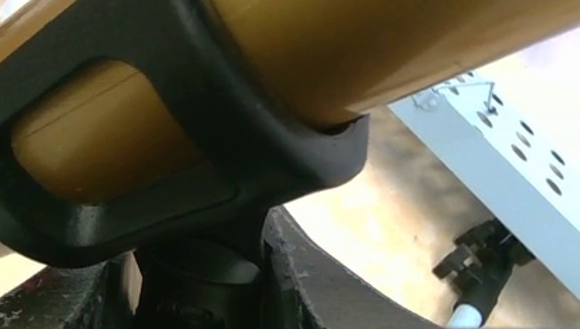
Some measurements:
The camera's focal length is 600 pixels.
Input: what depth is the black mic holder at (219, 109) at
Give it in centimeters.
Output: 5.7 cm or so.
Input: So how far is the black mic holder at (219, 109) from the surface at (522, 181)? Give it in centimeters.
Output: About 42.8 cm, straight-line.
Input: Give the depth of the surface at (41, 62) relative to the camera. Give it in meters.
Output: Depth: 0.062 m.
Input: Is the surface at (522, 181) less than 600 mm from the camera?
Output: Yes.
